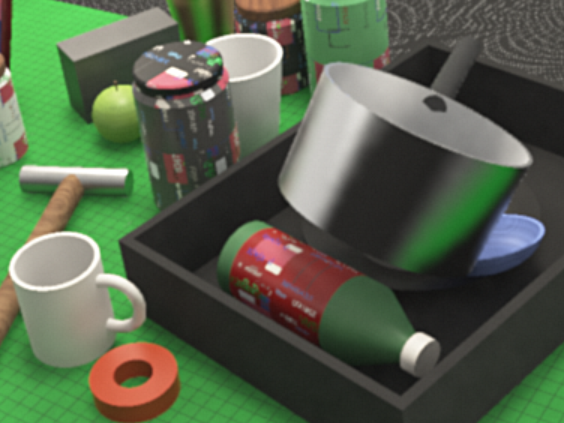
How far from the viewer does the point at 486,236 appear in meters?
0.93

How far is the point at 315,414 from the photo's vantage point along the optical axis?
91.5 centimetres

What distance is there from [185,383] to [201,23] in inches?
19.27

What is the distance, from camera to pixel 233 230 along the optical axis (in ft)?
3.60

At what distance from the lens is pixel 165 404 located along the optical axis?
94.9cm

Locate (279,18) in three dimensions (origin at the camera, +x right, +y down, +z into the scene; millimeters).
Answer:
(-2, -196, 1249)

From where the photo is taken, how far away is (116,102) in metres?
1.23

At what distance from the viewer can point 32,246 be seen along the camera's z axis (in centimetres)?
100.5

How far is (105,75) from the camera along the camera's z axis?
1284 millimetres

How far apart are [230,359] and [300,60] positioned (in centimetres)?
42.0

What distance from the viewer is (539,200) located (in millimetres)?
1113

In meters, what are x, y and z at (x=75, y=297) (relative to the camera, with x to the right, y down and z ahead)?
(-0.162, 0.068, 0.965)

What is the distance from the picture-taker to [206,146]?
109.3 cm

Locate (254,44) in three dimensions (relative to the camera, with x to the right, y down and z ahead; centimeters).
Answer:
(-2.7, -16.6, 121.6)
